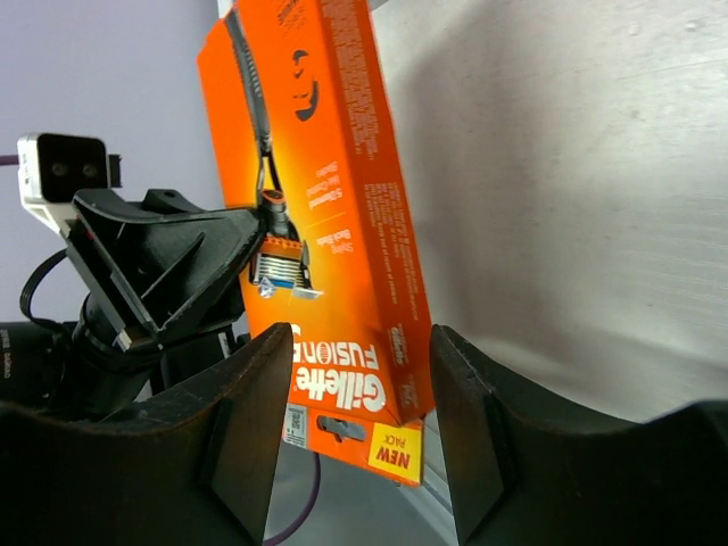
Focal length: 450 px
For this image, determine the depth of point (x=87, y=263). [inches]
9.6 in.
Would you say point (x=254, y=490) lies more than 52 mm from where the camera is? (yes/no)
Yes.
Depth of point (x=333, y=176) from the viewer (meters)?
0.154 m.
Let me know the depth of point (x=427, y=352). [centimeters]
15.6 cm.
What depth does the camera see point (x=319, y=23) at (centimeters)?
14.7 cm.
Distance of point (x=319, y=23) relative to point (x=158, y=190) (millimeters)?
188 mm.
